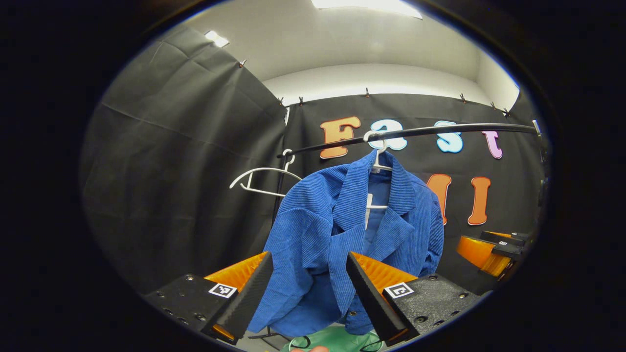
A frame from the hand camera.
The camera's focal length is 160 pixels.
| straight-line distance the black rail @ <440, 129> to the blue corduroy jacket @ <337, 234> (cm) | 32.1 |
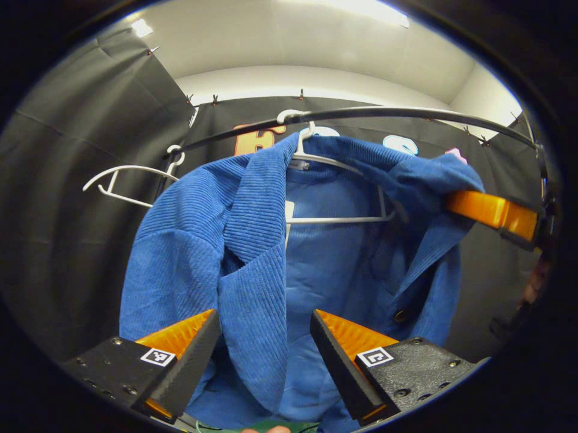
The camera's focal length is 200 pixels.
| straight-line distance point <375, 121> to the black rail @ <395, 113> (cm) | 82.1 |
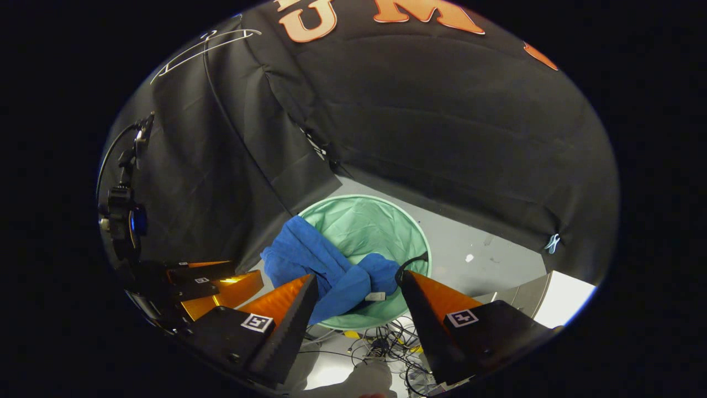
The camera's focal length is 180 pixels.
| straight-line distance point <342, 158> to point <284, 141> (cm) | 34.1 |
